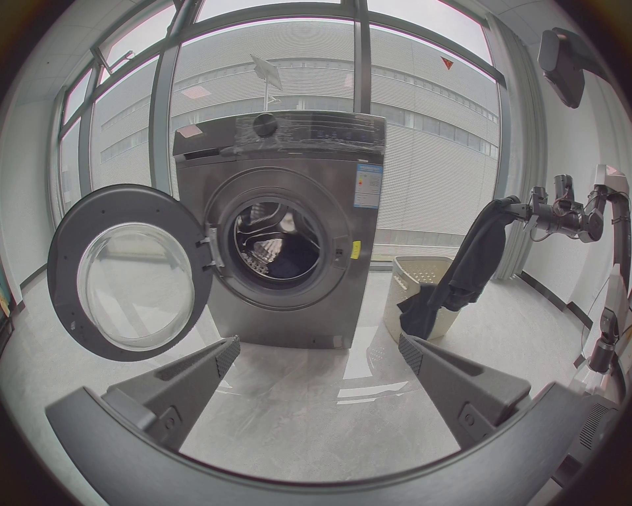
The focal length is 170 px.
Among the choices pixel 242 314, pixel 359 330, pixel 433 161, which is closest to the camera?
pixel 242 314

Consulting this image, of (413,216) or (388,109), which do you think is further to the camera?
(413,216)

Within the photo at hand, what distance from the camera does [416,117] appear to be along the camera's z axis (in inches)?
34.77

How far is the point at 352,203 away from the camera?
0.418 meters

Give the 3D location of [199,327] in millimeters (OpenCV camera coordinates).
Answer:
(-577, 374, 703)

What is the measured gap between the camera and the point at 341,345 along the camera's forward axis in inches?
25.57

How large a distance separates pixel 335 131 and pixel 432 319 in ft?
2.173

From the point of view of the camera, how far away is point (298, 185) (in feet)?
1.340

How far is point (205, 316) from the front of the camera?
77.6cm

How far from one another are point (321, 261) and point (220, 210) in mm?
324

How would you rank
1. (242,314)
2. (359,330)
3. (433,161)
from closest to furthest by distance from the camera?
(242,314), (359,330), (433,161)

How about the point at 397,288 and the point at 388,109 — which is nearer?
the point at 397,288

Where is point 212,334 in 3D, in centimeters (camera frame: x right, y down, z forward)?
(-48.9, 38.8, 68.3)

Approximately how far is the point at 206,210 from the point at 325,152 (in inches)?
14.15

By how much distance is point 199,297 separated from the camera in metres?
0.438

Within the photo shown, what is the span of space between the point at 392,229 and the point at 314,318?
0.988m

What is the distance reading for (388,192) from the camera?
1130 mm

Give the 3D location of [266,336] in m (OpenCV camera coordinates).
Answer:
(-0.200, 0.338, 0.634)

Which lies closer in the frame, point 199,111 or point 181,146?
point 181,146

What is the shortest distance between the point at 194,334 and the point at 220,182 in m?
0.719

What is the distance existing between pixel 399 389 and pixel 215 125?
1020 mm

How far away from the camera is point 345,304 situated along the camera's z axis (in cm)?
55.3

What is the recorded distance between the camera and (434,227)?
1259 millimetres
